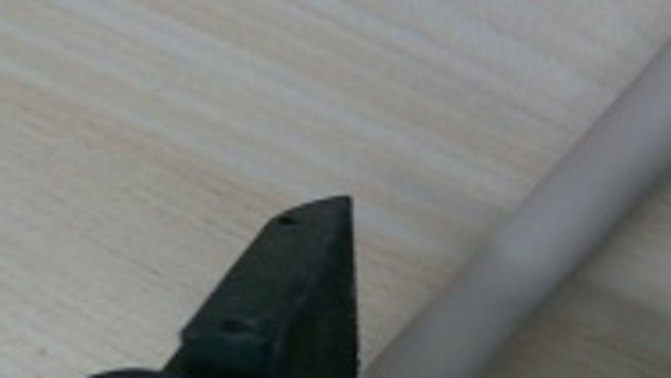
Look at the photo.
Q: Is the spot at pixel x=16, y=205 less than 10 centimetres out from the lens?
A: No.
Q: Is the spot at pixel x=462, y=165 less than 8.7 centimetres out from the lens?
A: No.
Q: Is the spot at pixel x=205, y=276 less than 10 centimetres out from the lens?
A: No.
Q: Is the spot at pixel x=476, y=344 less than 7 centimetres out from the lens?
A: No.
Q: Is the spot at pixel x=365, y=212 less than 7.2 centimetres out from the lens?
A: No.
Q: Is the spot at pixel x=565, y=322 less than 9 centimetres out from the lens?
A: No.
